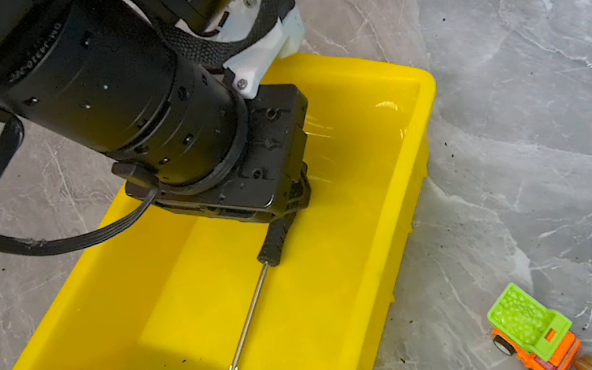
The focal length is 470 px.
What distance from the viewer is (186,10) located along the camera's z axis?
182 mm

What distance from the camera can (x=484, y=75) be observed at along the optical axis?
1.190ft

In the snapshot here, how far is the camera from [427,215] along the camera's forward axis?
31.8cm

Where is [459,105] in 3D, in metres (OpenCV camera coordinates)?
(0.132, -0.059, 0.356)

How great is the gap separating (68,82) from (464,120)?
271mm

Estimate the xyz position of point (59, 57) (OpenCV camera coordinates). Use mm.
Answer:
(-75, -39, 168)

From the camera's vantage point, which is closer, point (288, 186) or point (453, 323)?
point (288, 186)

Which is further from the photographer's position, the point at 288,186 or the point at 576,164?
the point at 576,164

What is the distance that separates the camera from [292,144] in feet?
0.827

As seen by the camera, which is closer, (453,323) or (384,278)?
(384,278)

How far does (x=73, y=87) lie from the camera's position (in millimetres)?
176

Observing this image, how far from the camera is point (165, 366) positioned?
32.5 centimetres

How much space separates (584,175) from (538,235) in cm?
5.4

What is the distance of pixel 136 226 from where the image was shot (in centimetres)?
31.8

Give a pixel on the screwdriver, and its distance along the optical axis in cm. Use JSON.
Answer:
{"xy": [250, 315], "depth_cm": 31.4}

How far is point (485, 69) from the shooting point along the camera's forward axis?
36.5 centimetres

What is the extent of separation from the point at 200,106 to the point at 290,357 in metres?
0.162

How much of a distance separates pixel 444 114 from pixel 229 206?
195mm
